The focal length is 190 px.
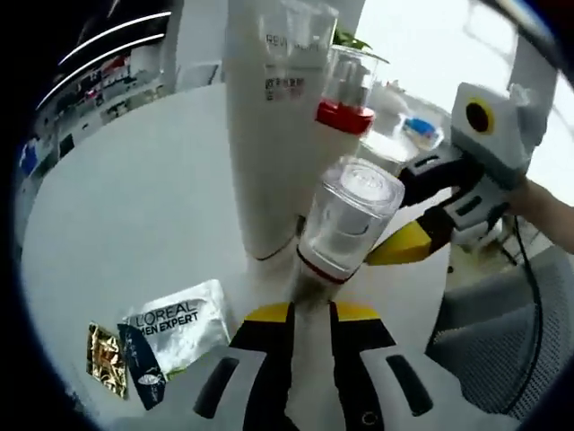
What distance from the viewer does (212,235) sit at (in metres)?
0.17

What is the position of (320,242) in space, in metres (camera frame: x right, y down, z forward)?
(0.006, 0.009, 0.076)

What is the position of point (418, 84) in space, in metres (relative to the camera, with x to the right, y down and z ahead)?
(1.244, -1.501, 1.409)

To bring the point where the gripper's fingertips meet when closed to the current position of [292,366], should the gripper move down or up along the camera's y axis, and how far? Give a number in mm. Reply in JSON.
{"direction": "down", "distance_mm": 55}

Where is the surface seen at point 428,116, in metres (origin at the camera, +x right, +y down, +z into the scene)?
(0.545, -0.466, 0.618)

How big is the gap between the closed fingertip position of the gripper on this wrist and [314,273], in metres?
0.05

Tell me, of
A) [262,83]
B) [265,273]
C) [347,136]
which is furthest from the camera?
[265,273]

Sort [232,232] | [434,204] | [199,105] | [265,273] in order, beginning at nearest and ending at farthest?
[265,273]
[232,232]
[434,204]
[199,105]

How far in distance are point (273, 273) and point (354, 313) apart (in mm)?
85

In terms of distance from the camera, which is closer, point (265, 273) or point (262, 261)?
point (262, 261)

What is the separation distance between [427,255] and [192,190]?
253mm

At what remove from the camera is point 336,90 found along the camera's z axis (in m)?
0.09

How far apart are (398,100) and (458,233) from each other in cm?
58.8

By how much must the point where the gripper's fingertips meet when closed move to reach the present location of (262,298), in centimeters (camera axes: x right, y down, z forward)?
(-3.2, 1.2, 1.8)

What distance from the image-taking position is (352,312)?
0.10 meters

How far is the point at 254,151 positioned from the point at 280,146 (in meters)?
0.01

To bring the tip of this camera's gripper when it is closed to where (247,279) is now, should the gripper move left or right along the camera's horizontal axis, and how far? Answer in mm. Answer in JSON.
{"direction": "left", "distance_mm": 46}

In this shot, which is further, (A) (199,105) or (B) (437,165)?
(A) (199,105)

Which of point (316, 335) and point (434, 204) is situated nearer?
point (316, 335)

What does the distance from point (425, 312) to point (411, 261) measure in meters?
0.09

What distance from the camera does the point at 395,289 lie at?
16.5 cm

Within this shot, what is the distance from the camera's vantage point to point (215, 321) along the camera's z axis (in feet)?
0.39

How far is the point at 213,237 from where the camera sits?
17.1 cm

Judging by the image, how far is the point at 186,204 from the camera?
0.19 meters

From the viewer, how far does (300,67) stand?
0.185 ft

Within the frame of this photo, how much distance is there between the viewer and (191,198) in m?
0.20

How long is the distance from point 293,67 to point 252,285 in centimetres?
15.0
